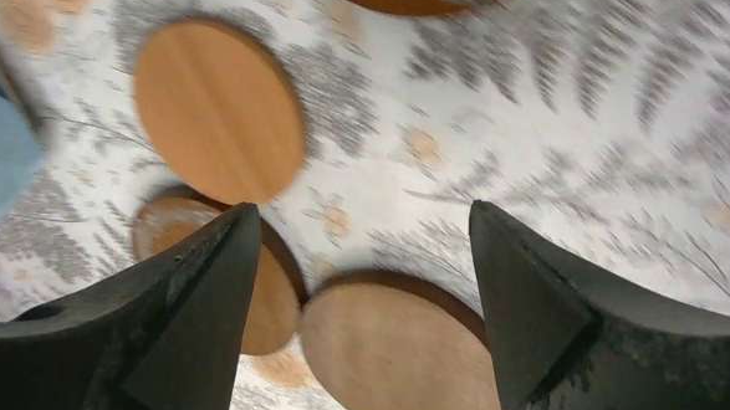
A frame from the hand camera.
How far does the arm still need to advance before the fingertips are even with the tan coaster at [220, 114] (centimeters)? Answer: 8.1 centimeters
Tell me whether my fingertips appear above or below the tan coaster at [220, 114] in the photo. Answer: below
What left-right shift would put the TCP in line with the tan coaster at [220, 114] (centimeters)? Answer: left 6.3 centimeters
